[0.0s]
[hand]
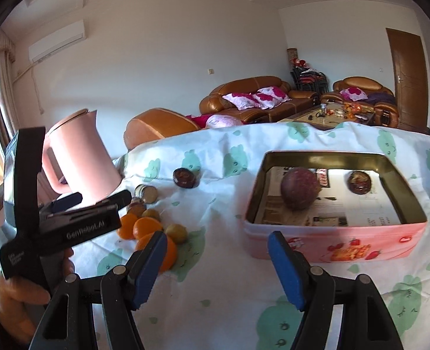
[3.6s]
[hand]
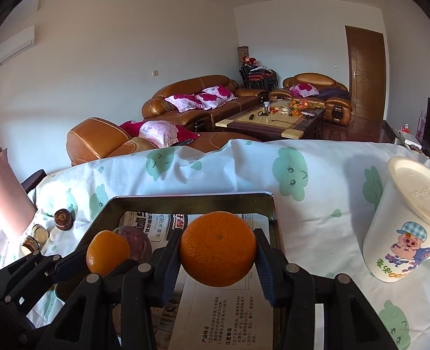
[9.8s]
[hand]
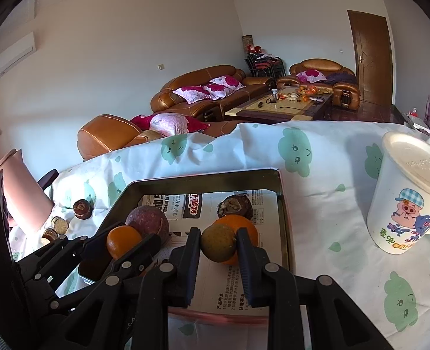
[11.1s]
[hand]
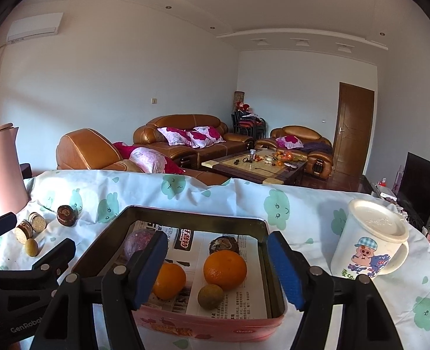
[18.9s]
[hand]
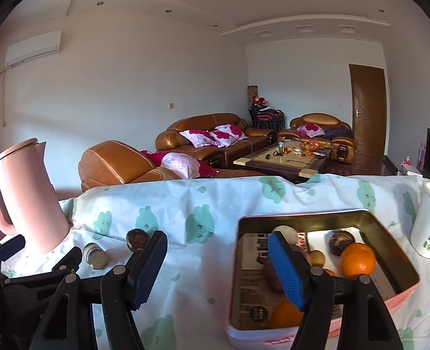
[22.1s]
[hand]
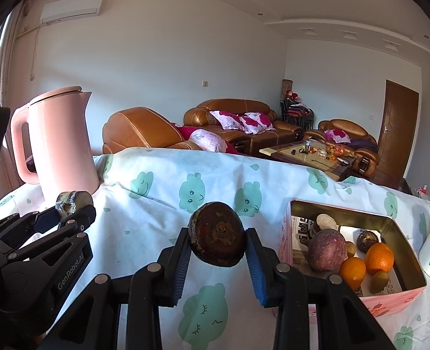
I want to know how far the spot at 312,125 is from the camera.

~148.0 inches

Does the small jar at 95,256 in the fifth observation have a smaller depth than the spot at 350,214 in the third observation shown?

No

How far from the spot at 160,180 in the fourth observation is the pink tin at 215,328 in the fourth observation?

~9.4 inches

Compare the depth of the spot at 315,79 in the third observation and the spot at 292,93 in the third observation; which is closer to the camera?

The spot at 292,93 in the third observation

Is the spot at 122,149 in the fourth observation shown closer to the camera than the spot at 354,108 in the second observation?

Yes

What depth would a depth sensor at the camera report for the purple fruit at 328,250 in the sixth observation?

~5.9 inches

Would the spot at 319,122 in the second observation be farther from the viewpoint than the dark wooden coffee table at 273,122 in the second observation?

Yes

